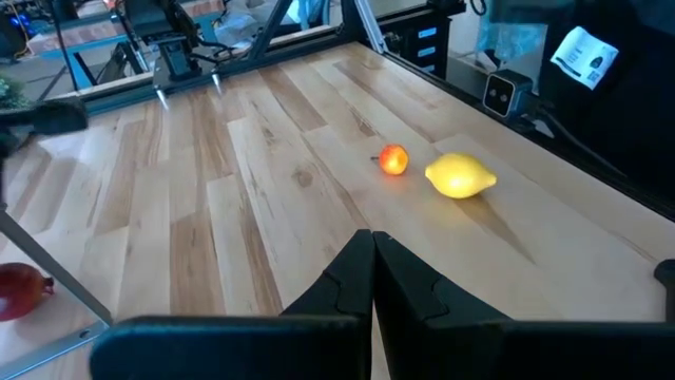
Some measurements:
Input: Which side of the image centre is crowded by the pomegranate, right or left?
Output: Left
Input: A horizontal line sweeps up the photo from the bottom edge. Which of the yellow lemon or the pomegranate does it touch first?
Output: The pomegranate
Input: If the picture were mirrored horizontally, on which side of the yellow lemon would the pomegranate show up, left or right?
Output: Right
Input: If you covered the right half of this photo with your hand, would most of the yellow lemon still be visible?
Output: No
